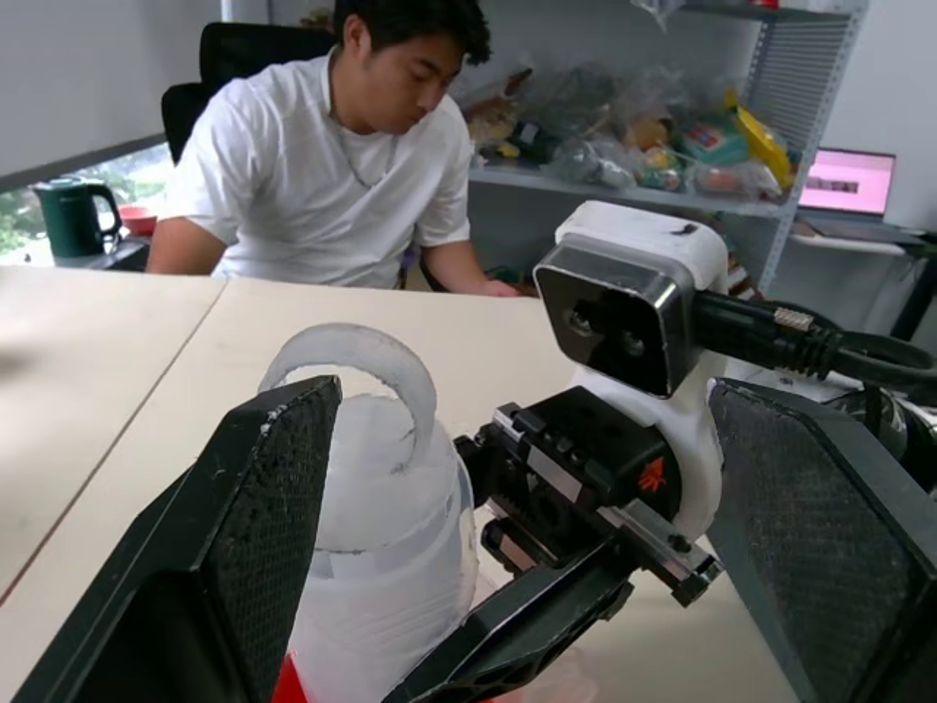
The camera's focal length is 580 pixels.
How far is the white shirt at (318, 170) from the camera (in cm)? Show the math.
Actual span ≈ 44.9 cm
Opposite edges: (181, 161), (467, 180)
Span in the image = √((467 − 181)² + (180 − 161)²) = 287 px
Depth = focal length × actual span ÷ span in the image = 580 × 44.9 ÷ 287 = 90.7 cm
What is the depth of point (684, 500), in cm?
18.1
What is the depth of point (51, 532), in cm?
31.1
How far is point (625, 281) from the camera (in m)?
0.14
